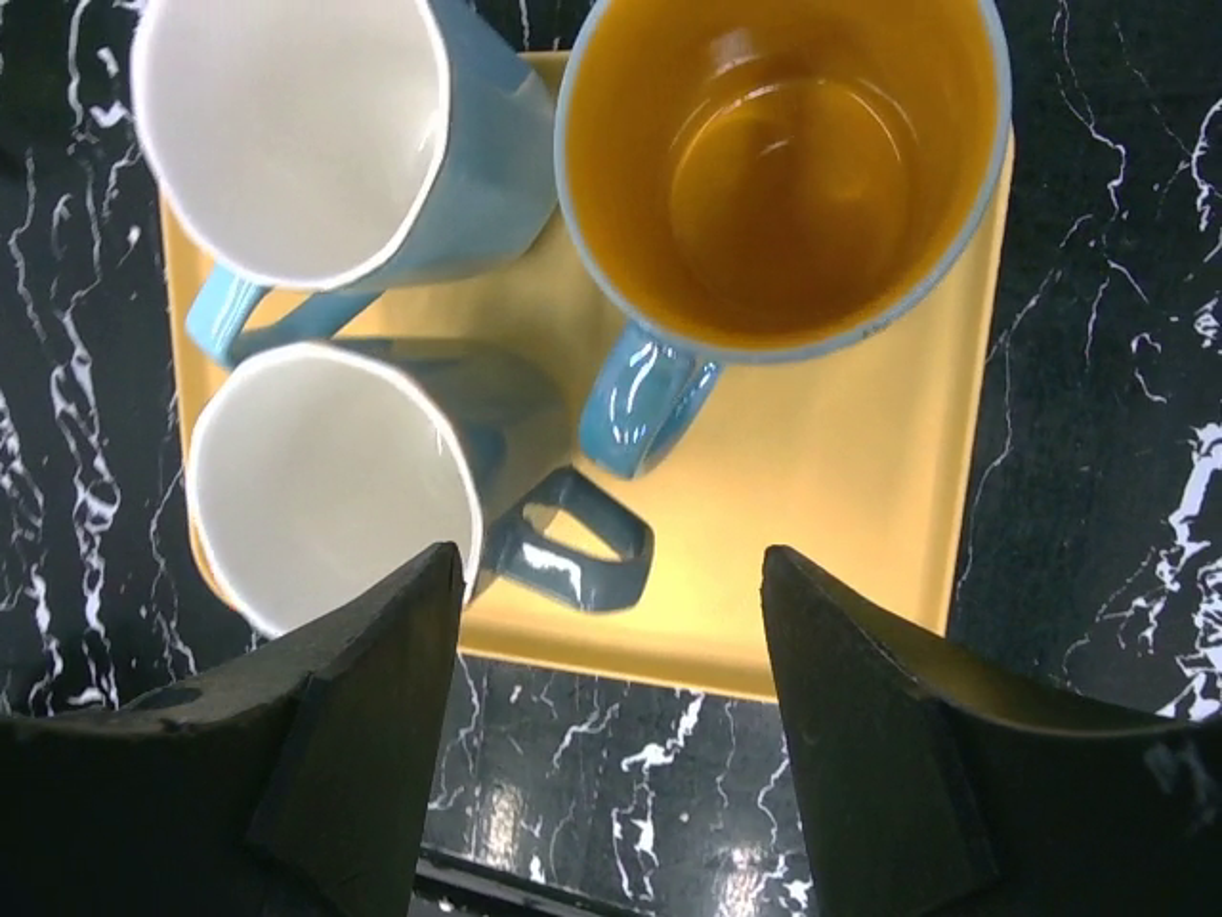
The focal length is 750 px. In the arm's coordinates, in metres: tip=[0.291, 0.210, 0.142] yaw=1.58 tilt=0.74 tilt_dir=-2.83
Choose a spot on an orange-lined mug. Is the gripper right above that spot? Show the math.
Orange-lined mug: pixel (783, 163)
Going straight down, the gripper lands at: (707, 462)
Error right in the picture: about 0.025 m
Error up in the picture: about 0.100 m
Picture right, in the arm's axes = (cos(yaw), sin(yaw)) = (cos(1.58), sin(1.58)) = (-0.009, 1.000)
Picture up, in the arm's axes = (-sin(yaw), cos(yaw)) = (-1.000, -0.009)
Move = error right * picture right + error up * picture up = 0.025 * (-0.009, 1.000) + 0.100 * (-1.000, -0.009) = (-0.100, 0.024) m
New position = tip + move = (0.291, 0.210) + (-0.100, 0.024) = (0.191, 0.234) m
Distance to move = sqrt((-0.100)^2 + 0.024^2) = 0.103 m
Lined up (within 0.02 m)? 0.103 >= 0.02, so no
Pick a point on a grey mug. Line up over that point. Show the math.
Grey mug: pixel (325, 488)
Going straight down, the gripper lands at: (707, 462)
Error right in the picture: about -0.093 m
Error up in the picture: about 0.005 m (measured parallel to the ground, though from here the point appears below the landing spot)
Picture right, in the arm's axes = (cos(yaw), sin(yaw)) = (cos(1.58), sin(1.58)) = (-0.009, 1.000)
Picture up, in the arm's axes = (-sin(yaw), cos(yaw)) = (-1.000, -0.009)
Move = error right * picture right + error up * picture up = -0.093 * (-0.009, 1.000) + 0.005 * (-1.000, -0.009) = (-0.004, -0.093) m
New position = tip + move = (0.291, 0.210) + (-0.004, -0.093) = (0.287, 0.117) m
Distance to move = sqrt((-0.004)^2 + (-0.093)^2) = 0.093 m
Lined up already (within 0.02 m)? 0.093 >= 0.02, so no
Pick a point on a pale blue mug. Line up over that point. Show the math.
Pale blue mug: pixel (287, 115)
Going straight down, the gripper lands at: (707, 462)
Error right in the picture: about -0.083 m
Error up in the picture: about 0.097 m
Picture right, in the arm's axes = (cos(yaw), sin(yaw)) = (cos(1.58), sin(1.58)) = (-0.009, 1.000)
Picture up, in the arm's axes = (-sin(yaw), cos(yaw)) = (-1.000, -0.009)
Move = error right * picture right + error up * picture up = -0.083 * (-0.009, 1.000) + 0.097 * (-1.000, -0.009) = (-0.096, -0.084) m
New position = tip + move = (0.291, 0.210) + (-0.096, -0.084) = (0.195, 0.126) m
Distance to move = sqrt((-0.096)^2 + (-0.084)^2) = 0.128 m
Lined up already (within 0.02 m)? 0.128 >= 0.02, so no
